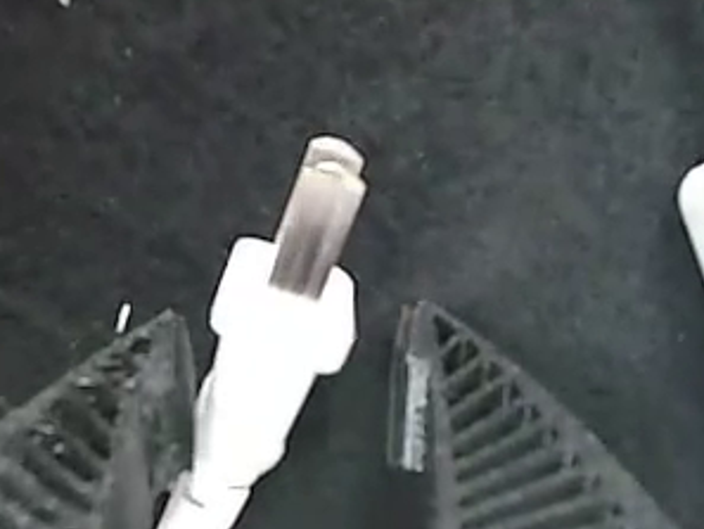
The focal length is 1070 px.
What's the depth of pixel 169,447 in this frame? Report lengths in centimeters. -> 11.5
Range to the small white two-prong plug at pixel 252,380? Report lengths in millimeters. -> 114
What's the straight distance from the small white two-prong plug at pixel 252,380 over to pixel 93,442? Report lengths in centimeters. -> 1.9
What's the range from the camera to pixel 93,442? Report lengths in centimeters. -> 10.2
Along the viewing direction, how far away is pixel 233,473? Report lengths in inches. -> 4.6
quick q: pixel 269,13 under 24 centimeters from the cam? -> Yes.
